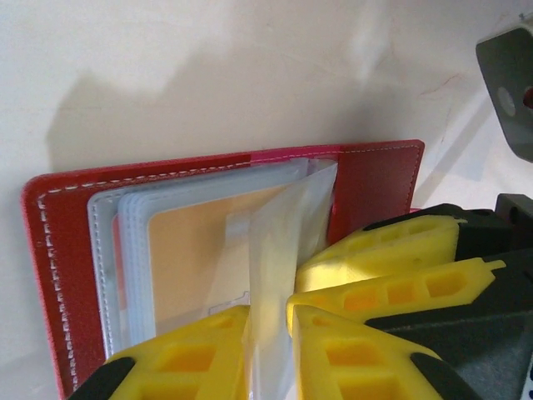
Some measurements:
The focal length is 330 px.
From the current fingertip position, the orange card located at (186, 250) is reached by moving 0.023 metres left, 0.022 metres up and 0.004 metres forward.
